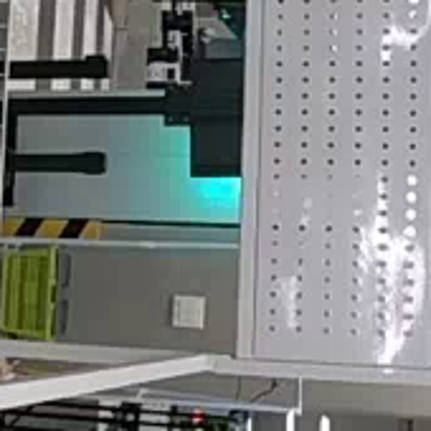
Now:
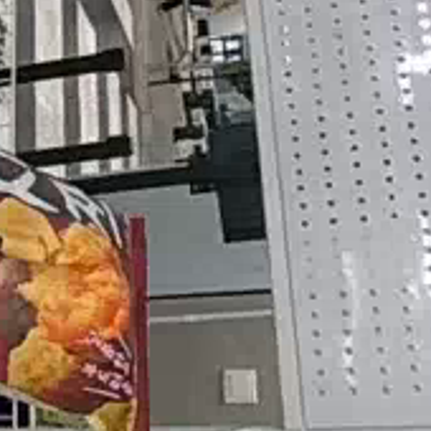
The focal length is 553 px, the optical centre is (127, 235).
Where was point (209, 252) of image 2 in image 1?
[173, 183]
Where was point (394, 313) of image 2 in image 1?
[343, 263]
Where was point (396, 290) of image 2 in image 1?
[349, 244]
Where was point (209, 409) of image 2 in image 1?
[157, 331]
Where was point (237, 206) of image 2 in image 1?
[208, 143]
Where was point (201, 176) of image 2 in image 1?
[177, 109]
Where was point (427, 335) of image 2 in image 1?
[369, 288]
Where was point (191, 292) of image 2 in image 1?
[151, 220]
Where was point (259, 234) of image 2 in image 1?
[226, 172]
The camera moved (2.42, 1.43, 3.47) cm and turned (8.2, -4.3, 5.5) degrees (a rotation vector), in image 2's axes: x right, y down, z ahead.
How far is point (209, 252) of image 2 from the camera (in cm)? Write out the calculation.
Same point in image 1: (173, 183)
Lens distortion: small
Without the rotation = (173, 183) rotated by (-8.2, 4.3, -5.5) degrees = (213, 256)
Parallax in x = 213 - 209 = 4 px, too small to triangulate
Depth by eye ≈ 225.6 cm
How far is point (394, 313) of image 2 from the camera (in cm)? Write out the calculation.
Same point in image 1: (343, 263)
Lens distortion: small
Without the rotation = (343, 263) rotated by (-8.2, 4.3, -5.5) degrees = (402, 322)
Parallax in y = 322 - 313 = 9 px, too small to triangulate
Depth by eye ≈ 45.9 cm
